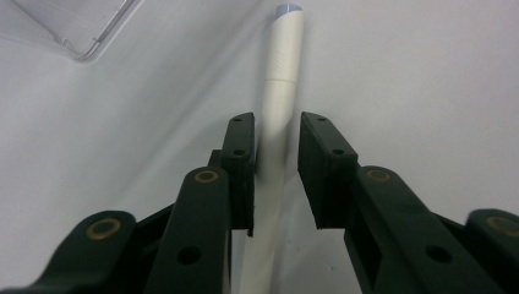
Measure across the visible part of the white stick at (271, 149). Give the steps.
Actual size ≈ 1.0 cm
Edges: (259, 148), (286, 151)
Size in pixels = √((286 - 259)² + (151 - 148)²) = 27 px
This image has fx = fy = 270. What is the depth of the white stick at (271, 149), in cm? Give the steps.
Distance = focal length · actual size / size in pixels = 270 · 1.0 / 27 = 10.0 cm
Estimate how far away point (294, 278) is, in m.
0.124
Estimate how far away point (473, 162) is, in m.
0.115
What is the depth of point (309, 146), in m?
0.091
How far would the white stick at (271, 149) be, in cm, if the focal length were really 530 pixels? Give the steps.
Distance = focal length · actual size / size in pixels = 530 · 1.0 / 27 = 19.6 cm
